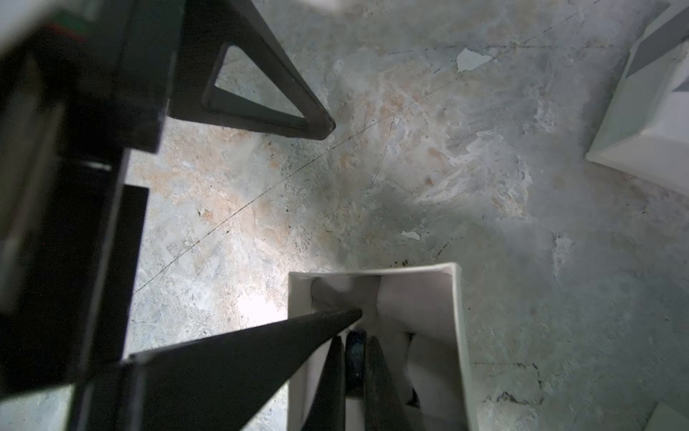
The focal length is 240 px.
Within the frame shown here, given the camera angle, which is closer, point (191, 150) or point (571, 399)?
point (571, 399)

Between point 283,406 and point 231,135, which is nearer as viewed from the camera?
point 283,406

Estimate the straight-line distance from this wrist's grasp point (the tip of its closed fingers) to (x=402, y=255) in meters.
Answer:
0.066

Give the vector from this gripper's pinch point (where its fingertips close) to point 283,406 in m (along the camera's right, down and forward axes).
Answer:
(-0.041, 0.058, 0.050)

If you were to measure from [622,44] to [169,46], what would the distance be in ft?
0.766

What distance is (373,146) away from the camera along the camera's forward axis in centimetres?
16.0

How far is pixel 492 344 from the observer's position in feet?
0.440

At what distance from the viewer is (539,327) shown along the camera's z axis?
0.132 m

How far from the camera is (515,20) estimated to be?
0.519 ft

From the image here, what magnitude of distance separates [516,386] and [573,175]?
0.377 ft

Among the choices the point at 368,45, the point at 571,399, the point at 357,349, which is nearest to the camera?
the point at 357,349

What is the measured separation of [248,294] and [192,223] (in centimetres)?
6.3

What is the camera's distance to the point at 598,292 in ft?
0.428

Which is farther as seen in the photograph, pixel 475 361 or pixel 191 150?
pixel 191 150

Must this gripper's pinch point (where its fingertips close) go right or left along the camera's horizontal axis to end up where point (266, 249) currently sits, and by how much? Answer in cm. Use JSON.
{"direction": "left", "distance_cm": 5.6}

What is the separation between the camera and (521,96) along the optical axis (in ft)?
0.494

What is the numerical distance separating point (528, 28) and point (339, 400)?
217mm

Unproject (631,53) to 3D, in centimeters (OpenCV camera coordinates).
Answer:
(16.7, -8.9, 14.3)

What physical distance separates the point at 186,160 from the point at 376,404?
192mm

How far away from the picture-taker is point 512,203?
0.468ft

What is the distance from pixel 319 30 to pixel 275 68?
10.2 centimetres

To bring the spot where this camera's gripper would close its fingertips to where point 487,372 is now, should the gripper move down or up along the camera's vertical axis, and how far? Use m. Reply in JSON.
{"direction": "down", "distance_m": 0.031}

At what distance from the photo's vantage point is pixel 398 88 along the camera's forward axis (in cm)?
16.3

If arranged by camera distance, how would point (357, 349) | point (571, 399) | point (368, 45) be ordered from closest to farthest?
point (357, 349) < point (571, 399) < point (368, 45)

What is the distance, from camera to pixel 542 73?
5.94 inches

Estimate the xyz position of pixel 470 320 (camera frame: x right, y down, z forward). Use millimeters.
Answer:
(68, 57, 137)

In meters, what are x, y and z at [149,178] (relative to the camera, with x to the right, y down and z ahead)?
(-0.150, -0.024, 0.181)
